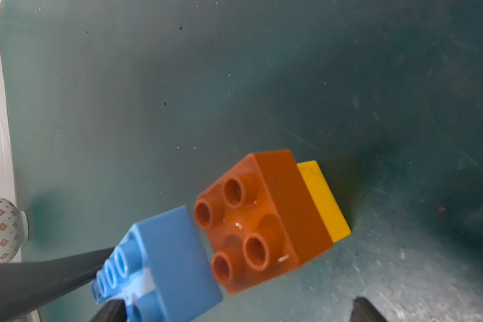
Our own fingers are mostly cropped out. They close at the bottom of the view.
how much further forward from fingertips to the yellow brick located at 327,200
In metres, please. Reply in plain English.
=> Counting only the direction the gripper points, the yellow brick located at 327,200 is ahead of the jaw tips by 0.05 m.
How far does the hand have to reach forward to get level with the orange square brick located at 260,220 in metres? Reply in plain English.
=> Looking down the gripper's axis, the fingertips are behind the orange square brick located at 260,220 by 0.01 m.
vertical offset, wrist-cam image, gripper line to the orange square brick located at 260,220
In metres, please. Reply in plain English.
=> In the wrist camera image, the vertical offset of the orange square brick located at 260,220 from the gripper's pointing line is 0.03 m up.
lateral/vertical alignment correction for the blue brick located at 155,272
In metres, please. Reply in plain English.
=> For the TCP to aim directly at the blue brick located at 155,272, the required in-plane correction is 0.02 m left and 0.01 m up.
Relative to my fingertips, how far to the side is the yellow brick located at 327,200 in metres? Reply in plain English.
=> Relative to the jaws, the side-to-side position of the yellow brick located at 327,200 is 0.04 m right.
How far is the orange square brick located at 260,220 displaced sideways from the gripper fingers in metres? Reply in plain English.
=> The sideways correction needed to align the end effector with the orange square brick located at 260,220 is 0.01 m right.
